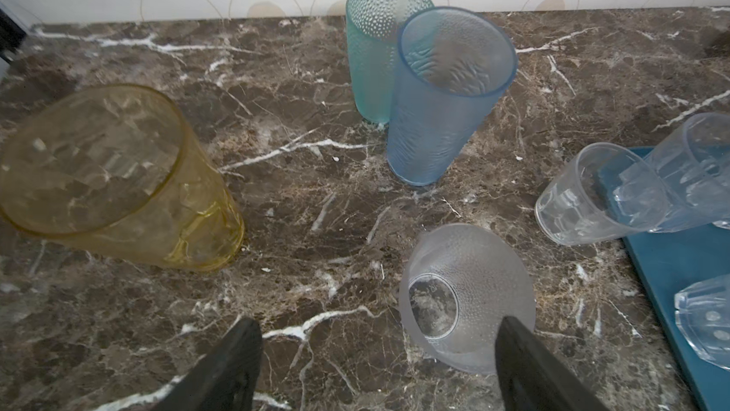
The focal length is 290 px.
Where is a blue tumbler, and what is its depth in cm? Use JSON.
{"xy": [456, 67], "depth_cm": 23.1}
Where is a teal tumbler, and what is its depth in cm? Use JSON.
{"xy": [384, 1], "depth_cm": 27.2}
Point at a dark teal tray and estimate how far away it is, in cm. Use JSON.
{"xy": [679, 259], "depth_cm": 29.0}
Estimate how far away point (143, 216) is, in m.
0.138
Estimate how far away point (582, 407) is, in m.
0.061
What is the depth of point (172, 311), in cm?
23.9
